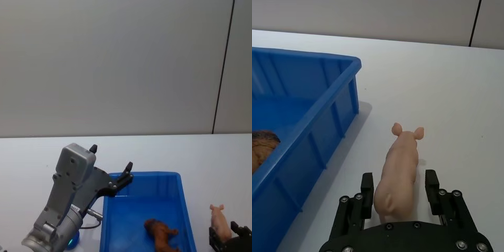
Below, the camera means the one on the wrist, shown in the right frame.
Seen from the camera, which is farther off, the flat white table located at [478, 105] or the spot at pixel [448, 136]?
The flat white table located at [478, 105]
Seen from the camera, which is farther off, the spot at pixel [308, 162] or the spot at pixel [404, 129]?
The spot at pixel [404, 129]
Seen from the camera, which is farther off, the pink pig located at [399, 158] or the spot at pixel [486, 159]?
The spot at pixel [486, 159]
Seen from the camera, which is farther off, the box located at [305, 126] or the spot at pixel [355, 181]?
The spot at pixel [355, 181]
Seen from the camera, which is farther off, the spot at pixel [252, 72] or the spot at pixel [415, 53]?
The spot at pixel [415, 53]
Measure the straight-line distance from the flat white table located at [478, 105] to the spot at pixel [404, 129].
0.120 meters
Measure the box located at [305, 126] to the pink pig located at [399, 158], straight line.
0.078 meters
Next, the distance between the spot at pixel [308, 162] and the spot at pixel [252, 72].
0.194 meters
